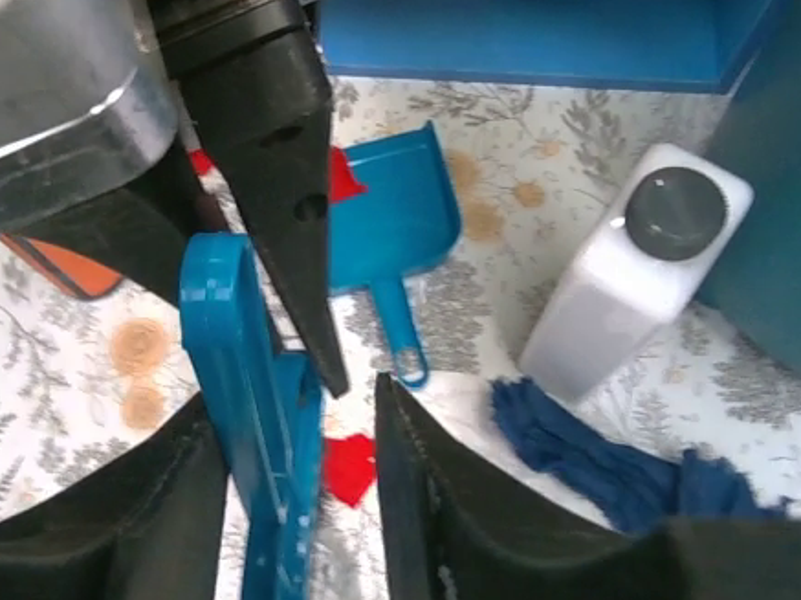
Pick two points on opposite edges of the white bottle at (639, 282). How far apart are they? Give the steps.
True span ≈ 4.5 cm
Edge pixels: (582, 244), (681, 310)
Span in the image = √((681 − 582)² + (310 − 244)²) = 119 px
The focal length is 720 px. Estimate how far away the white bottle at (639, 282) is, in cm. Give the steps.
Depth = focal length × true span / span in the image = 720 × 4.5 / 119 = 27.2 cm
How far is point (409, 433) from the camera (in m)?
0.11
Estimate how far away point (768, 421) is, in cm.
41.1
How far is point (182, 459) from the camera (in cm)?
9.8
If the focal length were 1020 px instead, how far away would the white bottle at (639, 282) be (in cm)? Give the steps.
Depth = focal length × true span / span in the image = 1020 × 4.5 / 119 = 38.6 cm
